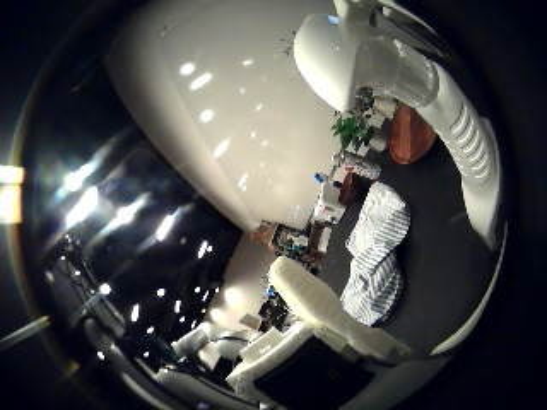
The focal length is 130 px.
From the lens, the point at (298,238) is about 1.59 m away.
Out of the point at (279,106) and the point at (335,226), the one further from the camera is the point at (335,226).
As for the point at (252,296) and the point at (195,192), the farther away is the point at (252,296).
